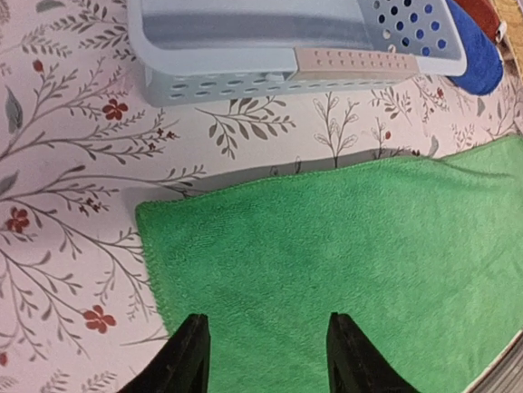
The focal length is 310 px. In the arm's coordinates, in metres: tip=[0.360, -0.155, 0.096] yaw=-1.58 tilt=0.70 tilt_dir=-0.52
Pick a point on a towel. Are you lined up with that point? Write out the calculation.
Towel: at (426, 248)
Going straight down, the gripper lands at: (211, 277)
Offset right in the picture: about 0.191 m
Offset up in the picture: about 0.006 m
Picture right, in the arm's axes = (cos(yaw), sin(yaw)) = (cos(-1.58), sin(-1.58)) = (-0.009, -1.000)
Picture up, in the arm's axes = (-sin(yaw), cos(yaw)) = (1.000, -0.009)
Move = offset right * picture right + offset up * picture up = 0.191 * (-0.009, -1.000) + 0.006 * (1.000, -0.009) = (0.004, -0.191) m
Target = tip + move = (0.360, -0.155) + (0.004, -0.191) = (0.364, -0.346) m
Distance to move = sqrt(0.004^2 + (-0.191)^2) = 0.191 m
Lined up (within 0.02 m)? 0.191 >= 0.02, so no
